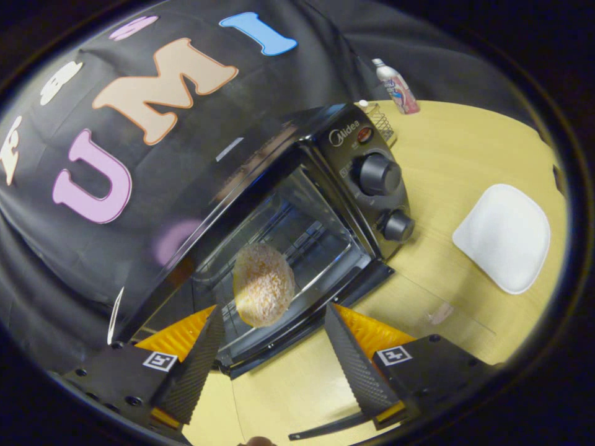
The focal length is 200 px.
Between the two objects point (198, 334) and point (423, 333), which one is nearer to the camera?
point (198, 334)

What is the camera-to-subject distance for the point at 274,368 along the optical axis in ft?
0.624

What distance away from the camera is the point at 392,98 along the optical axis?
15.05 inches

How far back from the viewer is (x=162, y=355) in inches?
2.13

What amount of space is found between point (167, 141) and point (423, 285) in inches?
25.64

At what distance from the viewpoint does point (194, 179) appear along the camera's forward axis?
1.740 ft

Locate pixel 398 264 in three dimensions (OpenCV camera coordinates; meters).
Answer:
(0.123, 0.055, 0.219)

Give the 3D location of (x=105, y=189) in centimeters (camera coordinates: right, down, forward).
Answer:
(-57.4, -12.8, 40.0)

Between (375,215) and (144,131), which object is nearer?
(375,215)

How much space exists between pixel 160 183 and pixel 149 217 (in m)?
0.138

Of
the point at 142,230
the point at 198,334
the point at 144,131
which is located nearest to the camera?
the point at 198,334

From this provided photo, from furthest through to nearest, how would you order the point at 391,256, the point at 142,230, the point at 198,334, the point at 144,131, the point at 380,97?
the point at 380,97 → the point at 142,230 → the point at 144,131 → the point at 391,256 → the point at 198,334

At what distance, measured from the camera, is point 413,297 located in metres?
0.180

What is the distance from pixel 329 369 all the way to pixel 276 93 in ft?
2.377

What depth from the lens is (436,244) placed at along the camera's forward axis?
7.92 inches

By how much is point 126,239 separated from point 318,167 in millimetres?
708

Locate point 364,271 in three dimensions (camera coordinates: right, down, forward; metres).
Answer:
(0.070, 0.056, 0.196)

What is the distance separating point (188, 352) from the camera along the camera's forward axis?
68 mm

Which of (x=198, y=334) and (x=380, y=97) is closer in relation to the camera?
(x=198, y=334)

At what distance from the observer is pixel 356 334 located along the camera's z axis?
95 mm

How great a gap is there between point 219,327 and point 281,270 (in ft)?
0.224

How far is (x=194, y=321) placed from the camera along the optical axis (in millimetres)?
102

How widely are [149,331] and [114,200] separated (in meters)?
0.538
